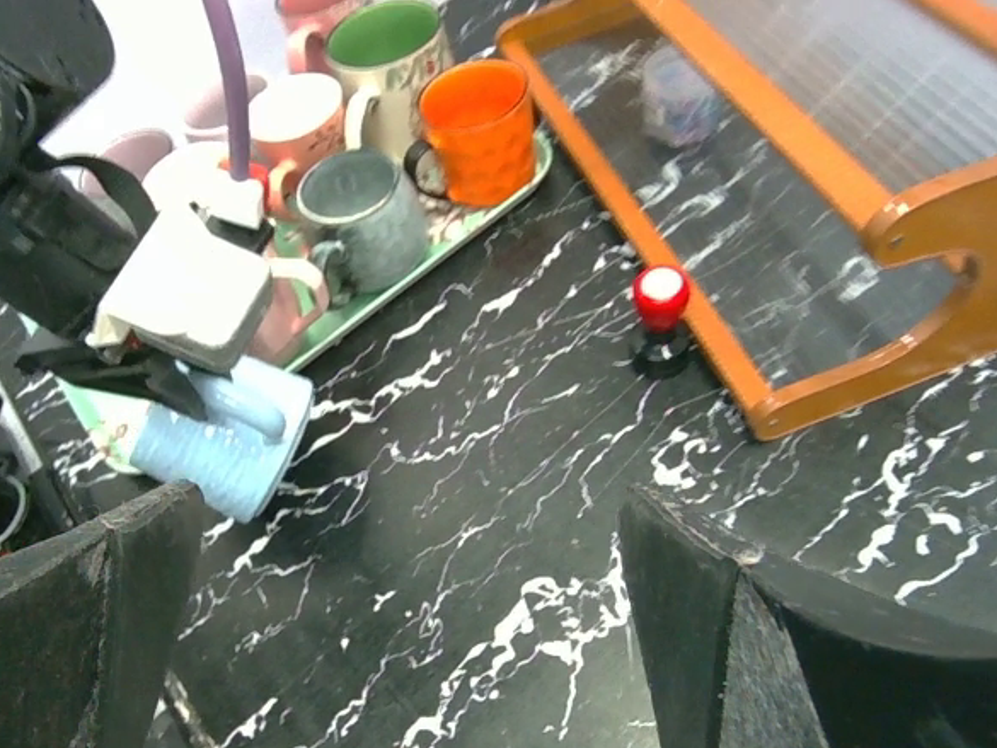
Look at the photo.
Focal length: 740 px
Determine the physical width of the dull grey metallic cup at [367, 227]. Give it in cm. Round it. About 9 centimetres across.
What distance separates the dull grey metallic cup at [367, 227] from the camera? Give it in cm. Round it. Looks like 53 centimetres.
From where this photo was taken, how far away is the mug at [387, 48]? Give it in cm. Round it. About 61 centimetres.
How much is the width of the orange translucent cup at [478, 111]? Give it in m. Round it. About 0.09 metres across.
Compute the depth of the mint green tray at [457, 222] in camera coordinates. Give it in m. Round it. It's roughly 0.62 metres from the lens.
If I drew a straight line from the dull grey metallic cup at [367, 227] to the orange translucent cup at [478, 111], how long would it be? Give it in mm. Close to 154 millimetres.
